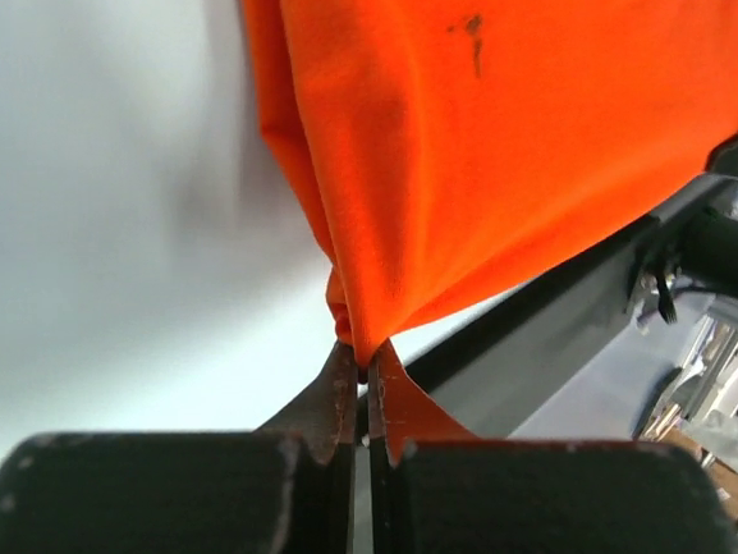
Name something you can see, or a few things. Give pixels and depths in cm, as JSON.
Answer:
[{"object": "cloth", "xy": [493, 142], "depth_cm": 16.8}]

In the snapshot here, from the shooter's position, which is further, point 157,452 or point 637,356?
point 637,356

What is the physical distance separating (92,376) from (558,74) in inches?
7.15

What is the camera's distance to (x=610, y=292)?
1.310 ft

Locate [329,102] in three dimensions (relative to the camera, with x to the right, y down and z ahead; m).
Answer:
(-0.010, -0.043, 0.125)

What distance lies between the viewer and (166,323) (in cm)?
14.6

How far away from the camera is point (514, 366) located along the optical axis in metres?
0.333

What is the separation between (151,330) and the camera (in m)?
0.143

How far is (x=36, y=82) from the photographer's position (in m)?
0.101

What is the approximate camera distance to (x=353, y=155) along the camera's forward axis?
128 millimetres

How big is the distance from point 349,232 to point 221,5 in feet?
0.200

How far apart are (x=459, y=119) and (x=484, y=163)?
18mm

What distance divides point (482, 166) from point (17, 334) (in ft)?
0.461

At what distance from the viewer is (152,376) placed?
0.494 ft

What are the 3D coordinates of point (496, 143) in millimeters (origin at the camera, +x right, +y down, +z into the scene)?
(43, -45, 169)

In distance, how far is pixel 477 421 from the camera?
1.094 ft

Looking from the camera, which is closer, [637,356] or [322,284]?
[322,284]

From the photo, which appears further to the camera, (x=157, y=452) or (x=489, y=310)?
(x=489, y=310)
